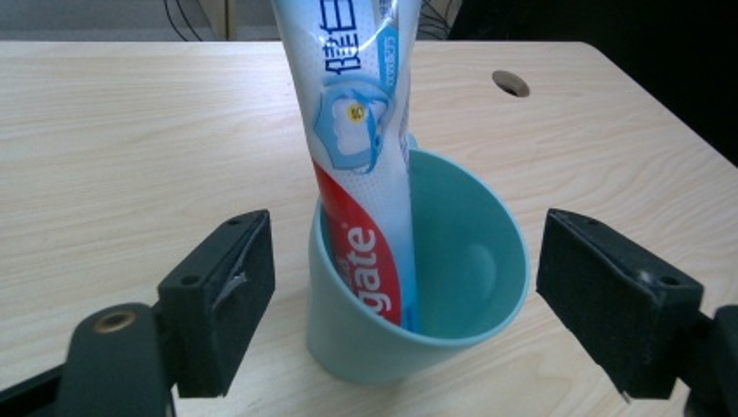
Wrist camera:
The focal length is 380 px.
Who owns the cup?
I can't tell from the photo who owns the cup.
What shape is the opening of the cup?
Round
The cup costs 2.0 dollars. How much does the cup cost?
2.0 dollars
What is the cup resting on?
It is resting on a light wood-grain tabletop.
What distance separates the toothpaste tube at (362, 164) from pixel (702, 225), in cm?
43 cm
